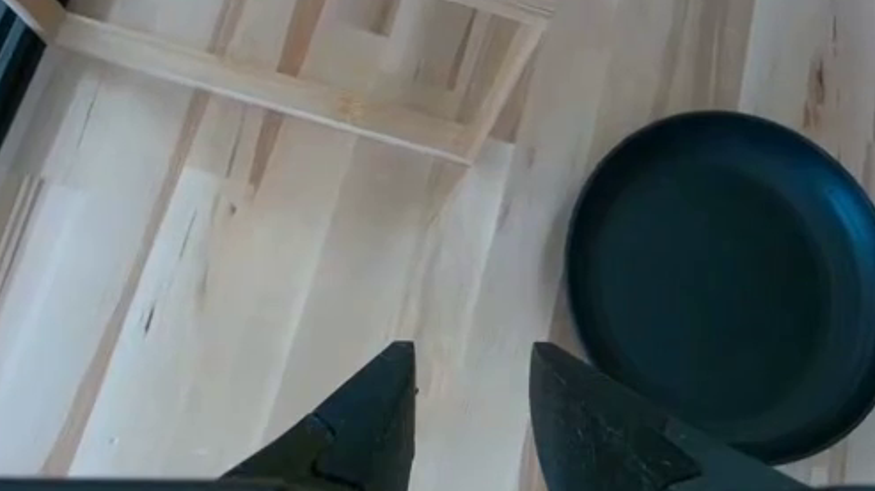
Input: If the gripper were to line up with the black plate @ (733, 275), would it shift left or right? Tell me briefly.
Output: From what I can see, right.
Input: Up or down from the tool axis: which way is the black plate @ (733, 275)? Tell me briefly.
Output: It's down.
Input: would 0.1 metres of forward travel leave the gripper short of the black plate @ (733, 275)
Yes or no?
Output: yes
